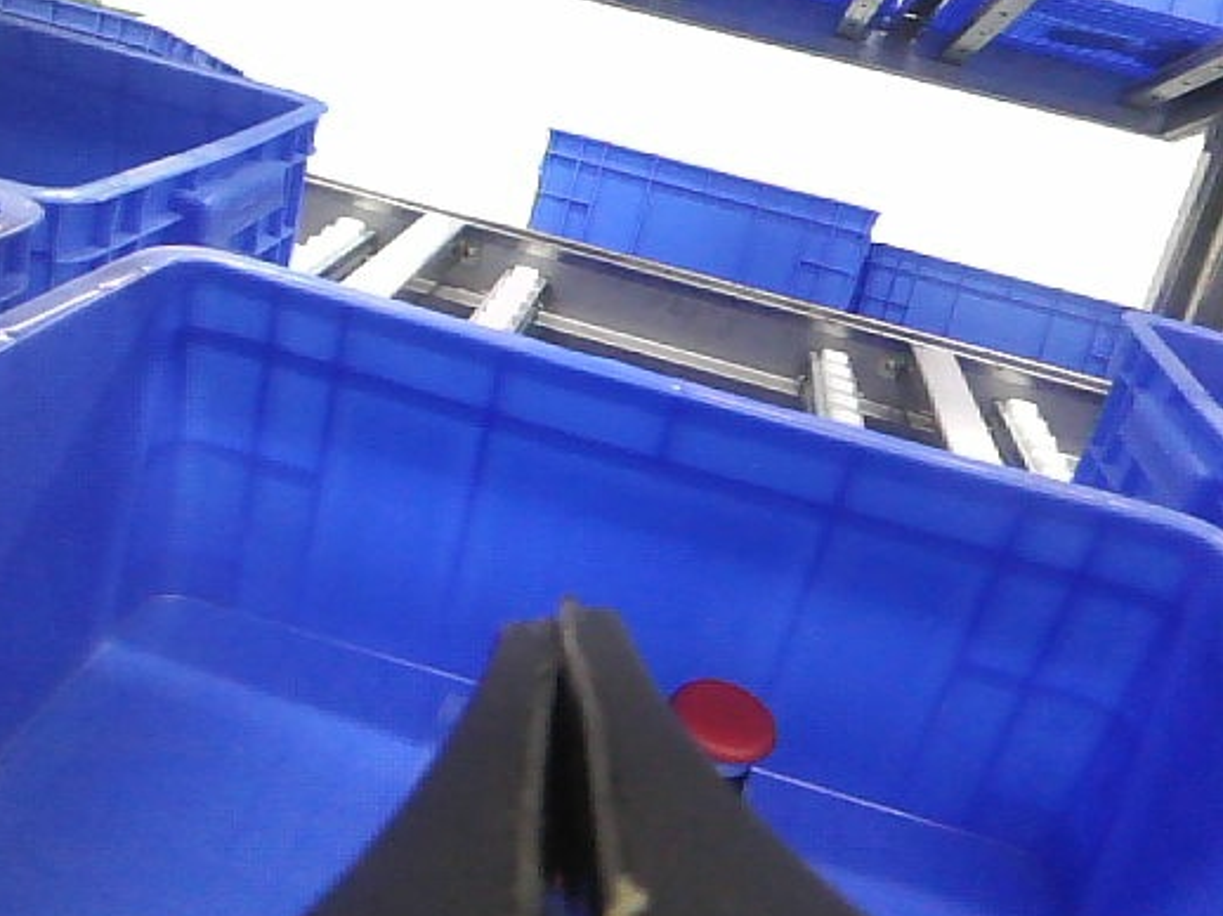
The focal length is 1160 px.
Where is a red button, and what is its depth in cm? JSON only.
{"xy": [726, 718], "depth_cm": 40.7}
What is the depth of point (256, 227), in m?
0.70
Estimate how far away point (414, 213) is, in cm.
114.0
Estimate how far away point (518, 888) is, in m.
0.07
